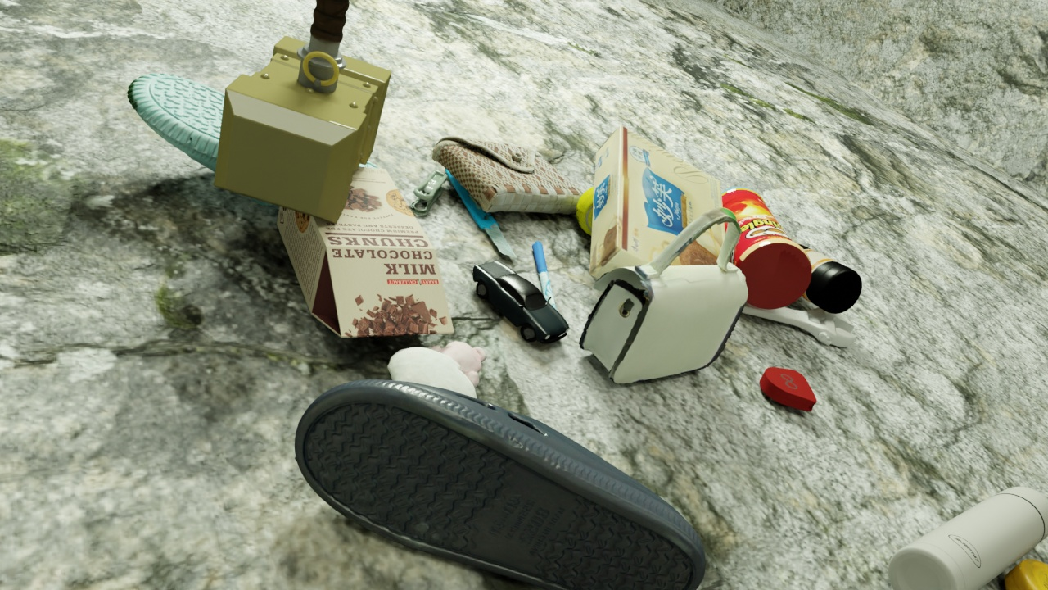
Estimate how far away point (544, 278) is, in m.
0.785
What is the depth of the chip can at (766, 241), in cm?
94.9
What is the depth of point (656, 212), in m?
0.829
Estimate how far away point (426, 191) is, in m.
0.836
